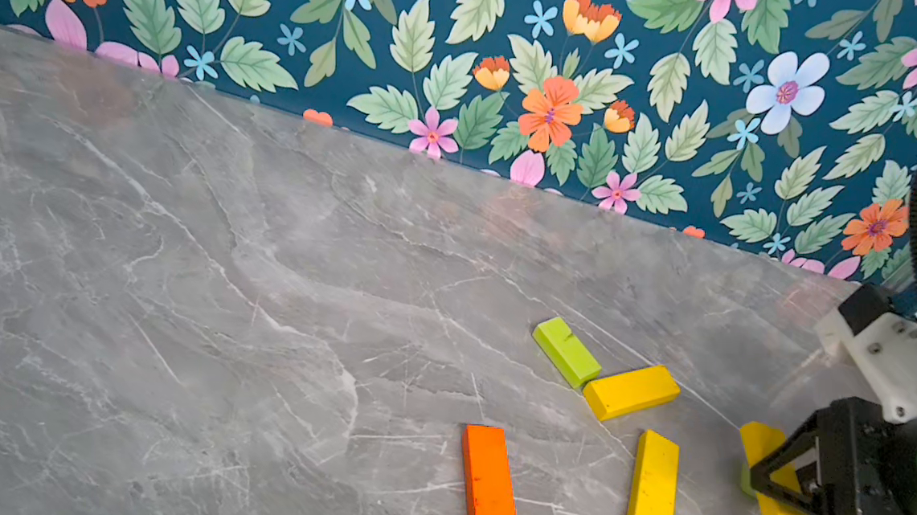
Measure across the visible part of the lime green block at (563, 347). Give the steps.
Actual size ≈ 6.1 cm
Endpoints: (544, 322), (589, 380)
Size in the image = sqrt((589 - 544)^2 + (380 - 322)^2) = 73 px
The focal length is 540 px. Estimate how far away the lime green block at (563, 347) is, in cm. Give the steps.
Depth = focal length * actual size / size in the image = 540 * 6.1 / 73 = 45.1 cm
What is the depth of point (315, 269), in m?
0.447
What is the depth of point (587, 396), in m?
0.457
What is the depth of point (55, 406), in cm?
31.4
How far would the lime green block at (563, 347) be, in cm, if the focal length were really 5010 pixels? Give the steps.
Depth = focal length * actual size / size in the image = 5010 * 6.1 / 73 = 418.6 cm
